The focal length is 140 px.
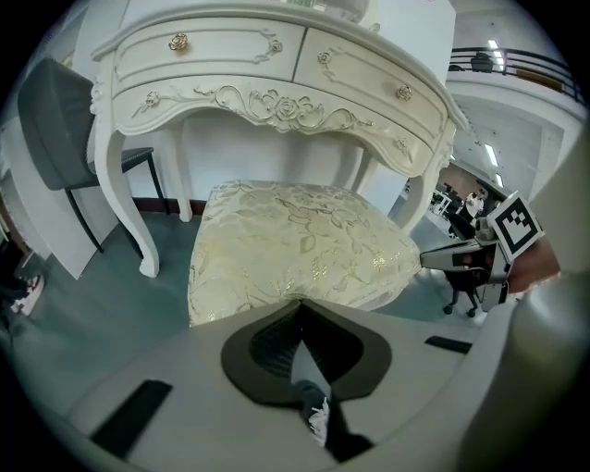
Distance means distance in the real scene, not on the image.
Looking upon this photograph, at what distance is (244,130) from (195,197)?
46.0 cm

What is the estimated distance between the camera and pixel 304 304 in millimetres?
96

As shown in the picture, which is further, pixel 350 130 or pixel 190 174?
pixel 190 174

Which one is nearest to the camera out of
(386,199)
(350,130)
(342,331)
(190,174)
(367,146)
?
(342,331)

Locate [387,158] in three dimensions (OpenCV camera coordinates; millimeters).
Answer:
(207, -172, 252)

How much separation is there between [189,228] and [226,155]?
433 mm

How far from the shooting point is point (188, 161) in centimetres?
54.9

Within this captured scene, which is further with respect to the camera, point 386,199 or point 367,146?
point 386,199

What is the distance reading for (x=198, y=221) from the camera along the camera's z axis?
0.71m

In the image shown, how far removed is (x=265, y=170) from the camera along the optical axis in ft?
2.17

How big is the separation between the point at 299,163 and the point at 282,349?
0.73m

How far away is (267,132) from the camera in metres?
0.54

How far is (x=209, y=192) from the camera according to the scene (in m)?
0.68

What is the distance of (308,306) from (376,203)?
3.284 ft

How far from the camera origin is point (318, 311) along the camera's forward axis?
84 mm

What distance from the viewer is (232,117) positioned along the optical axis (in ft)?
1.53

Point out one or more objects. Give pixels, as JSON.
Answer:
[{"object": "grey chair", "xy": [55, 120]}, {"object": "dressing table", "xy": [276, 73]}]

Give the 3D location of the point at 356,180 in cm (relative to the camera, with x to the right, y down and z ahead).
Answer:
(32.8, -29.9, 67.8)
